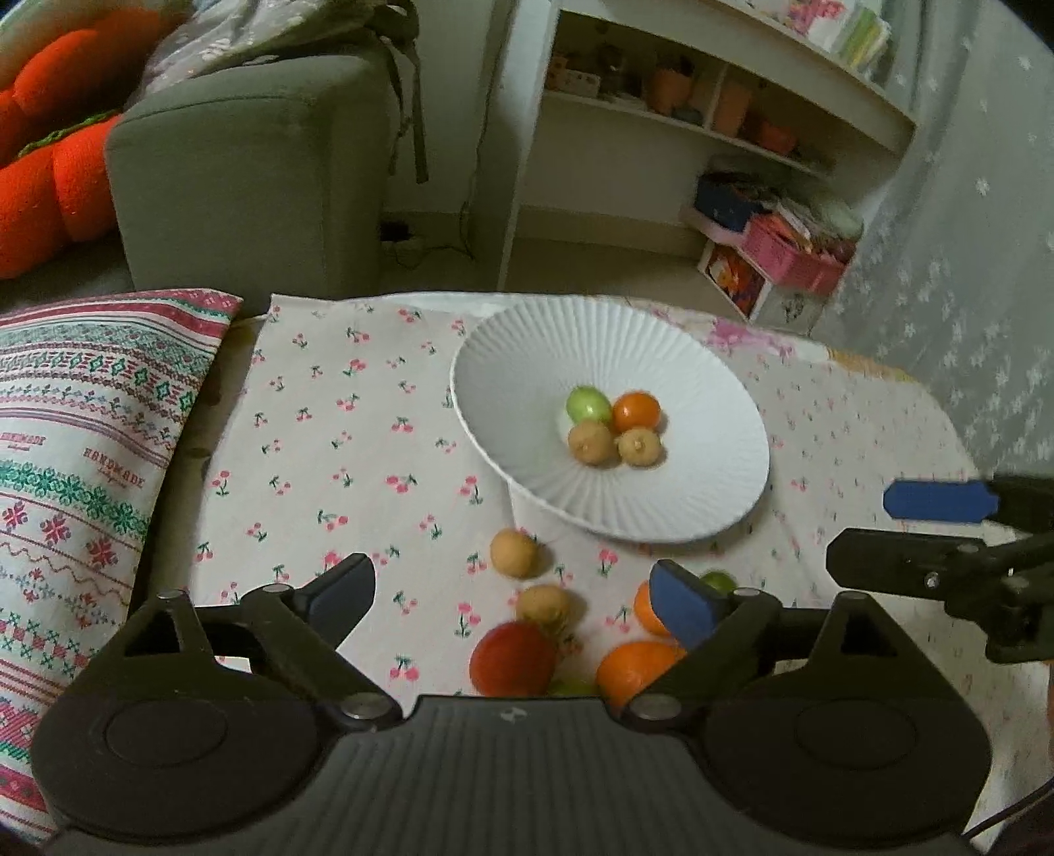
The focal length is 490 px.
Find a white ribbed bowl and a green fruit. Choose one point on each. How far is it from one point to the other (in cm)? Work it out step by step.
White ribbed bowl: at (626, 508), depth ≈ 26.8 cm
Green fruit: at (588, 403), depth ≈ 31.4 cm
Difference across the image ≈ 6.4 cm
Depth difference = 31.4 − 26.8 = 4.6 cm
Distance = √(difference across the image² + depth difference²) = √(6.4² + 4.6²) = 7.9 cm
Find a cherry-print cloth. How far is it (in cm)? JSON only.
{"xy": [343, 422], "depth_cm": 31.0}
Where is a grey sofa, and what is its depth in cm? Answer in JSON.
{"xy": [251, 172], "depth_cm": 27.2}
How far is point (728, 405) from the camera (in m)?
0.333
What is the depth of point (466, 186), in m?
1.098
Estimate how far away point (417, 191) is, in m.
1.080
